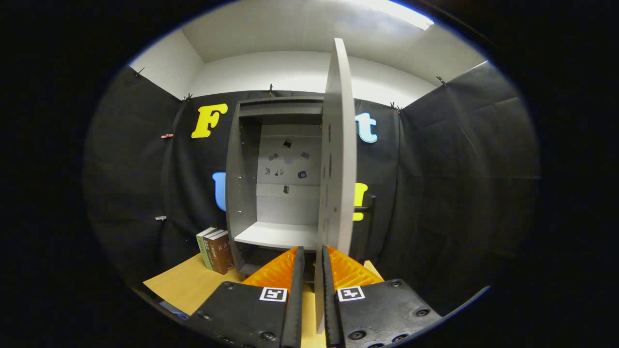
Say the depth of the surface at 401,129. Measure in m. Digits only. 1.171
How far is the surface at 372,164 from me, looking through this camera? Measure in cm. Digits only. 115.4
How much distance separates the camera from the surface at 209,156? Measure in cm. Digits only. 81.1
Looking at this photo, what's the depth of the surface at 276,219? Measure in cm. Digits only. 80.8
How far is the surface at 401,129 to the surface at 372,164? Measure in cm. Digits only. 49.0
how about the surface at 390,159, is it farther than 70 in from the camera nope
